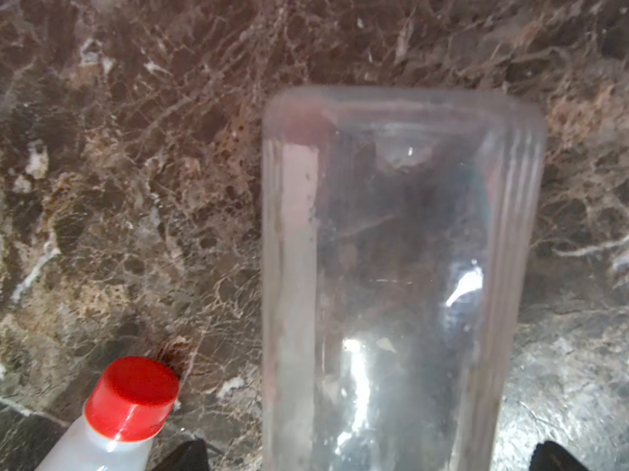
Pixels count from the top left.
(1) My fingers vs the red-capped bottle @ [85, 467]: how far apart, left to right, in cm?
Solution: left 10.9
(2) Along the approach axis only, how far from the fingertips to the red-capped bottle @ [85, 467], in cm? Number only.
Solution: 2.8
